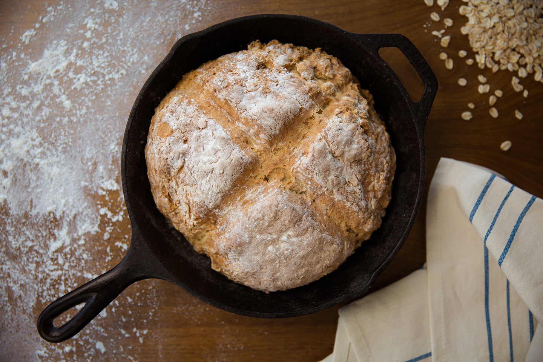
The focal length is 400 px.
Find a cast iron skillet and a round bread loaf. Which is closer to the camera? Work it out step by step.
Cast iron skillet: pixel (195, 266), depth ~ 43.8 cm
Round bread loaf: pixel (271, 164), depth ~ 37.6 cm
Compare the depths: 37.6 < 43.8
Answer: round bread loaf
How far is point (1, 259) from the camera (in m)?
0.48
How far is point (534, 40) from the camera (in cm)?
47.5
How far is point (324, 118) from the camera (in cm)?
38.0
